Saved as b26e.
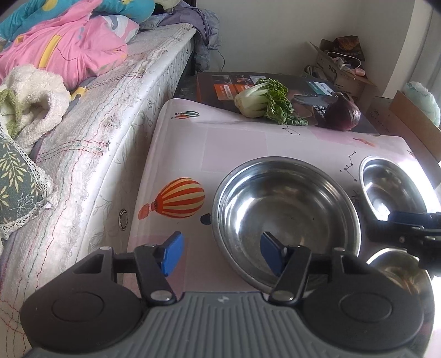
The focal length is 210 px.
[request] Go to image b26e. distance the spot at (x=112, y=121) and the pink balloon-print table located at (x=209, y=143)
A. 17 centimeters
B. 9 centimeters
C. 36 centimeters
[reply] A
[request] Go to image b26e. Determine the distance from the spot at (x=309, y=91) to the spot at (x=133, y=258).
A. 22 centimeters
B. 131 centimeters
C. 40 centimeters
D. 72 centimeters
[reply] D
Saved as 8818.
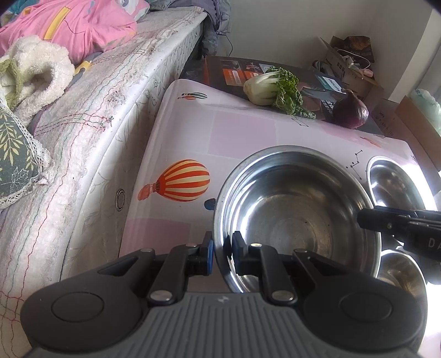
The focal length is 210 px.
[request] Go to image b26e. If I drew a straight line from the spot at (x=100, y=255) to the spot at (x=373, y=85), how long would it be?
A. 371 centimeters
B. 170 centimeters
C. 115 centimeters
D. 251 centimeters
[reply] B
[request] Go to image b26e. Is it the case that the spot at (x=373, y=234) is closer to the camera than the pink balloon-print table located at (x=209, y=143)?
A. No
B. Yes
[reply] B
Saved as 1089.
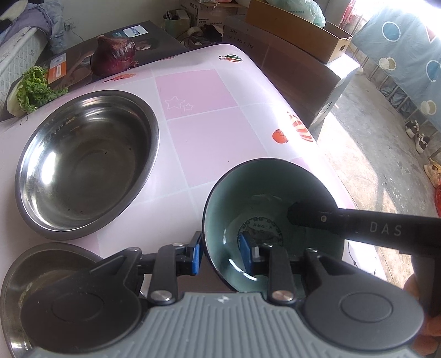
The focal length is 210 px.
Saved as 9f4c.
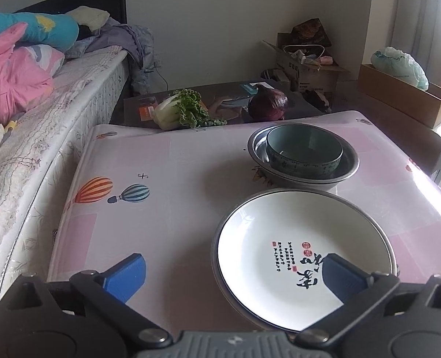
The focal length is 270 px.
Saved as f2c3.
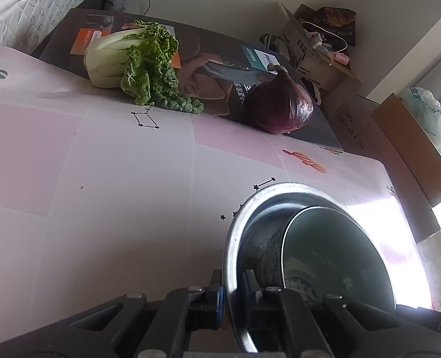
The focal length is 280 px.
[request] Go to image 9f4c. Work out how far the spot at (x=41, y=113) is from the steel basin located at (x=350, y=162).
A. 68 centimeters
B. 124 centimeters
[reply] A
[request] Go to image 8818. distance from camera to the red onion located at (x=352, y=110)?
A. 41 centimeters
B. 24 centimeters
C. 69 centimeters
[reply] A
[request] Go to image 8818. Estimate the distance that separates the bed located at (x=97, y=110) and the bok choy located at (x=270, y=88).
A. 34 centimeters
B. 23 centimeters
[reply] A
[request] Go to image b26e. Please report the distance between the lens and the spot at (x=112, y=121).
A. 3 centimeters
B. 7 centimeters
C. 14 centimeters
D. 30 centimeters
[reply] D
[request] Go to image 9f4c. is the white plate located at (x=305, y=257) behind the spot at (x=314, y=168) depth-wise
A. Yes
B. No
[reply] B
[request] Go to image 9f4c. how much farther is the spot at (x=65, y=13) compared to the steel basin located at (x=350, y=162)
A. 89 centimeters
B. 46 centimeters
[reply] A
